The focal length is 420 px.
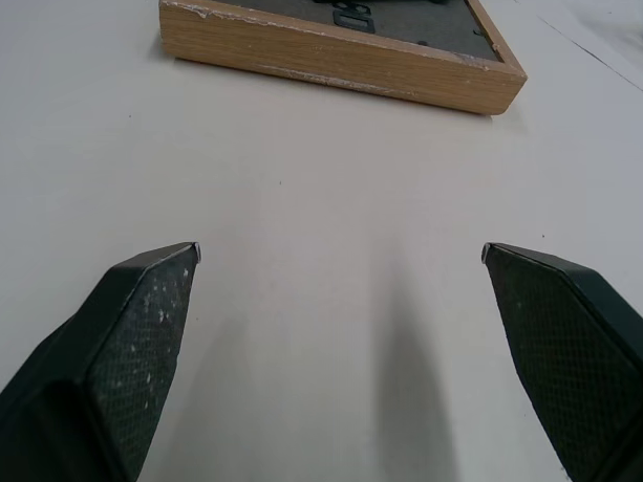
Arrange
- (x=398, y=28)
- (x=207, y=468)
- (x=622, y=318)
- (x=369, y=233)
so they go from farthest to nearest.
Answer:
1. (x=398, y=28)
2. (x=369, y=233)
3. (x=207, y=468)
4. (x=622, y=318)

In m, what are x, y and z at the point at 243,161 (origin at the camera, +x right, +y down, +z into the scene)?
(-0.030, -0.030, 0.157)

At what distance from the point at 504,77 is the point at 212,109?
137mm

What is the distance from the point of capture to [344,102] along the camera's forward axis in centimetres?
19.7

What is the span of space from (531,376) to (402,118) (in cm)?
14.7

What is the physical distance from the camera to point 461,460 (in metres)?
0.107

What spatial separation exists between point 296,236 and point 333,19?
12.1 cm

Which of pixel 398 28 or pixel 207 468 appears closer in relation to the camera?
pixel 207 468

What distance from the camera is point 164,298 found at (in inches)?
3.05

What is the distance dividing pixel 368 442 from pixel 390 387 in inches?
0.63

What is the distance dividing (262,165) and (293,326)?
0.067 meters

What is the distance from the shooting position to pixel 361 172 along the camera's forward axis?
0.554 feet

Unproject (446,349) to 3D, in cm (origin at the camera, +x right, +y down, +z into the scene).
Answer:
(3.8, 3.3, 12.5)

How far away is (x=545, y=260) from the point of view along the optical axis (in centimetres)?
8.1

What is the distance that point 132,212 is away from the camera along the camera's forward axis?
0.130m

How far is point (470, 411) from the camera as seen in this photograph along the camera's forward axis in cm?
11.5

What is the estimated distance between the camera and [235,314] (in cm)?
11.7

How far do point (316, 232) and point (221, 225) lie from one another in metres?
0.032

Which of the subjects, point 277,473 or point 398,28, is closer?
point 277,473

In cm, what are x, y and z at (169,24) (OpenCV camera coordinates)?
(-6.3, -9.0, 16.8)

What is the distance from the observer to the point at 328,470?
9.9cm

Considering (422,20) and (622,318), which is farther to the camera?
(422,20)

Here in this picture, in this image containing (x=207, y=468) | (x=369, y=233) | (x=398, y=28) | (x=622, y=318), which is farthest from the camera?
(x=398, y=28)
